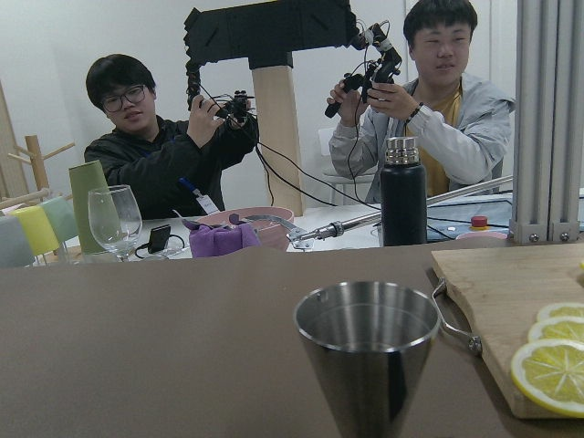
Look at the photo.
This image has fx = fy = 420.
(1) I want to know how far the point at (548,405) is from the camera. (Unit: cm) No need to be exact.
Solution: Looks like 22 cm.
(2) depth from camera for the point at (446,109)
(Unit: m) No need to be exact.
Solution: About 1.26 m from the camera.
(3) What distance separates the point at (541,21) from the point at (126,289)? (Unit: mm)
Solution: Close to 532 mm.
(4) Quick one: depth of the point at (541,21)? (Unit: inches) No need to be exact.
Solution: Its depth is about 17 in.
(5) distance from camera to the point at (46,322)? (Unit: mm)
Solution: Its depth is about 428 mm.
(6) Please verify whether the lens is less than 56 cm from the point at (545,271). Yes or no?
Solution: yes
